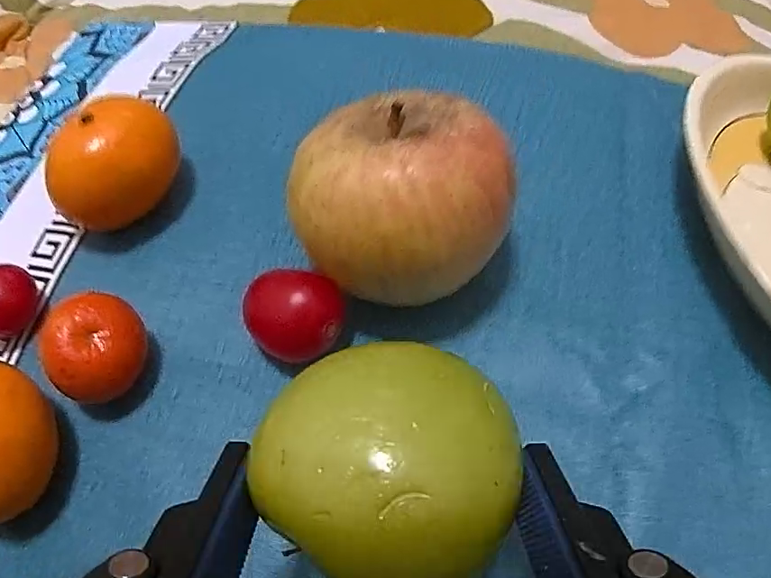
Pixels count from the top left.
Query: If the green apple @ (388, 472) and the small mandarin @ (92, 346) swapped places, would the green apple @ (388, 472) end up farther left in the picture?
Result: yes
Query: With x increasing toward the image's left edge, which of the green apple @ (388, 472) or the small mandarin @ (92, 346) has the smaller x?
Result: the green apple
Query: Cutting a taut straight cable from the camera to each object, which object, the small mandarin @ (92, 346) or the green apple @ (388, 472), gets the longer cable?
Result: the small mandarin
